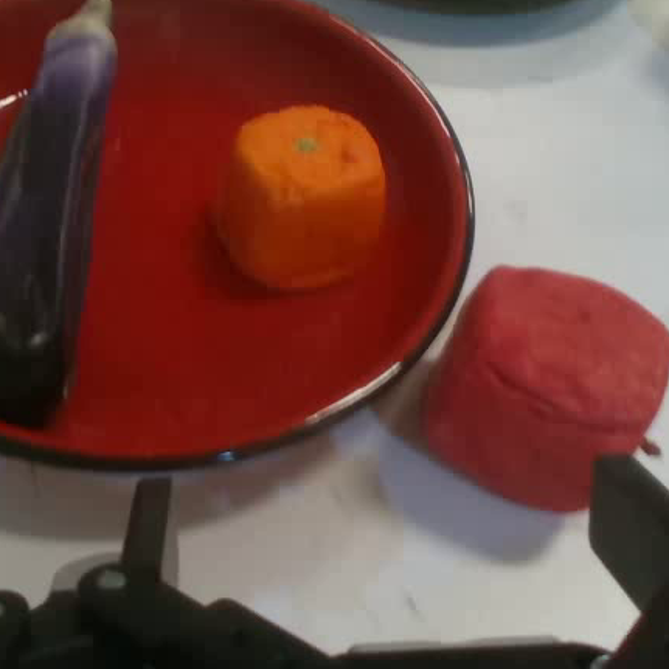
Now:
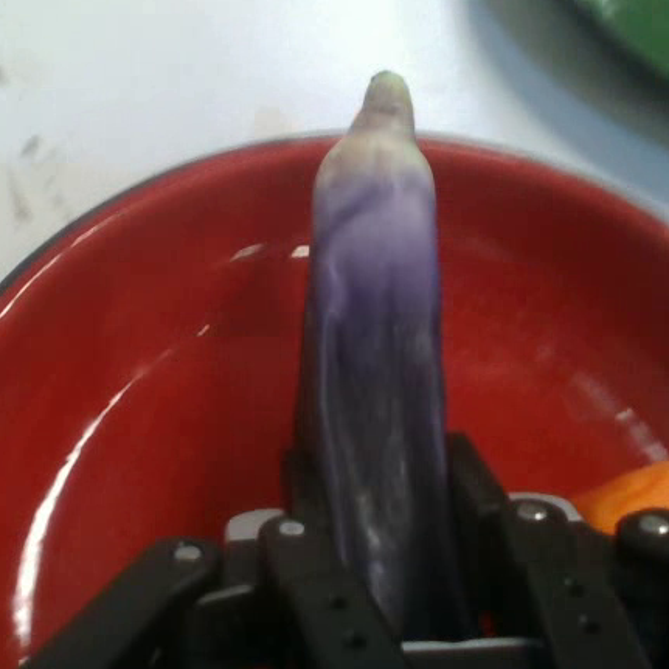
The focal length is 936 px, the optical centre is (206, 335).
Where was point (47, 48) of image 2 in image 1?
out of view
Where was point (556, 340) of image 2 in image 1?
[269, 93]
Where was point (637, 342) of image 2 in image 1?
[316, 87]
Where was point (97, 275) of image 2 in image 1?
out of view
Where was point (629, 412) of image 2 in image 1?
hidden
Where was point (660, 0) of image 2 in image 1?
out of view
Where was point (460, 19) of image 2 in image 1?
out of view
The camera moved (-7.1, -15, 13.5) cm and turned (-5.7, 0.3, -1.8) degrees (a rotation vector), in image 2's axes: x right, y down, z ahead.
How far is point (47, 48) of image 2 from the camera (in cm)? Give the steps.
Same point in image 1: out of view, so can't triangulate
Depth by eye ~ 32.1 cm
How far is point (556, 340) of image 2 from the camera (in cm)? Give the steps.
Same point in image 1: (269, 93)
Lens distortion: small
Without the rotation = (269, 93) rotated by (5.7, -0.3, 1.8) degrees = (275, -7)
Shift in y = -7 - 340 = -347 px
Pixels from centre = -7 - 335 = -342 px
Depth = (focal length * move down - pixels from centre * move ahead) / shift = (936 * (-15) - (-342) * 13.5) / (-347) = (-14040 - (-4617)) / (-347) = -9423 / (-347) = 27.2 cm
